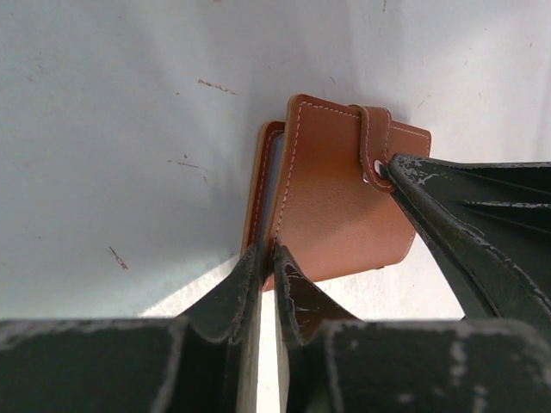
Give me the side offset to the card holder seen at x=324, y=210, measured from the fingertips. Reply in plain English.
Maybe 2.4 centimetres to the right.
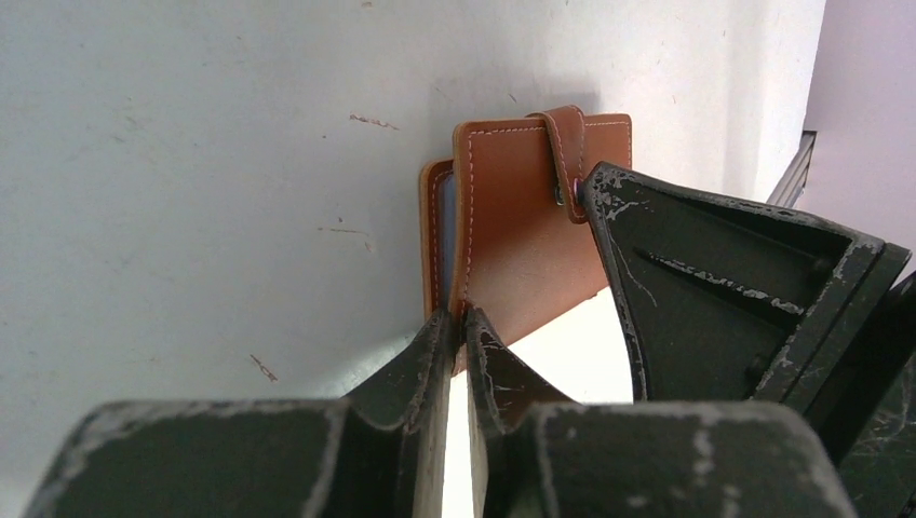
Give me the side offset to the strap seen at x=564, y=119, measured from the fingertips. Reply in plain English.
Maybe 3.6 centimetres to the right.
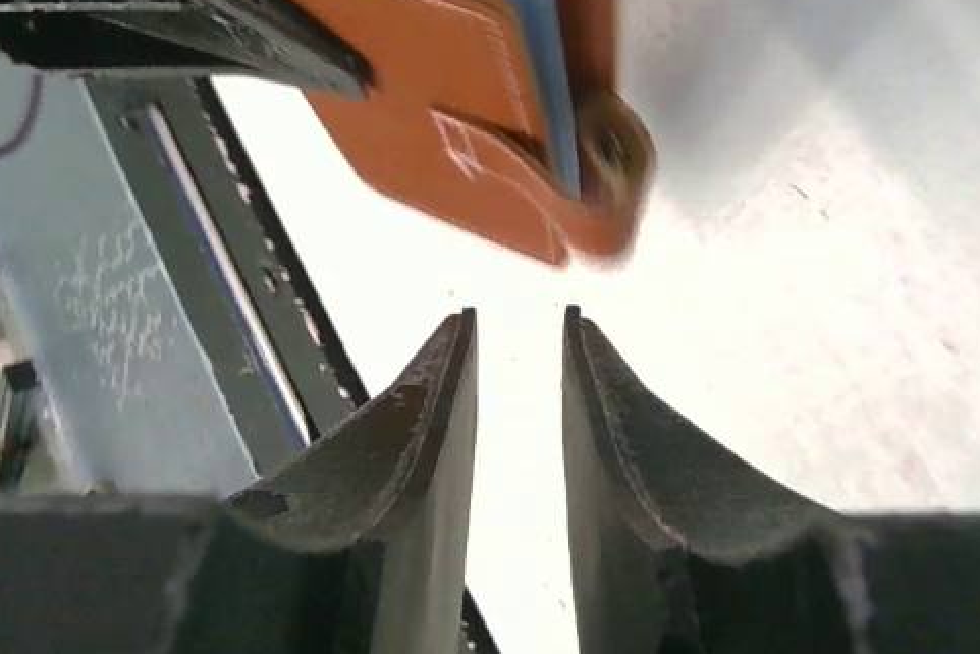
Give me the side offset to the card holder seen at x=492, y=135, measured from the fingertips. Reply in plain English.
Maybe 0.5 centimetres to the left.
